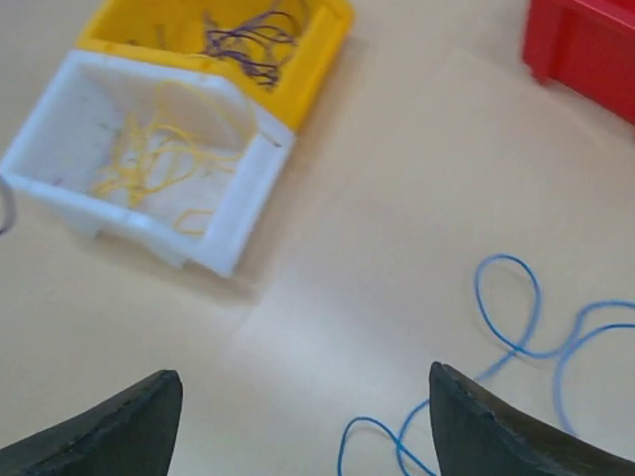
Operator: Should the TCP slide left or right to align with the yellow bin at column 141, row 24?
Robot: Left.
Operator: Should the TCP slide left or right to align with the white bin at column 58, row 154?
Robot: Left.
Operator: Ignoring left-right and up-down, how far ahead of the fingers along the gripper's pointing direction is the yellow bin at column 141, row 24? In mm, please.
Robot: 381 mm.
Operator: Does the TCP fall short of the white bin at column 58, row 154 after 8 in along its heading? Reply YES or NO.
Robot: YES.
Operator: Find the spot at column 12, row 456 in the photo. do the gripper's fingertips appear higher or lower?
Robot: Higher.
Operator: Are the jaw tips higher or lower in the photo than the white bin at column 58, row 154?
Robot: Lower.
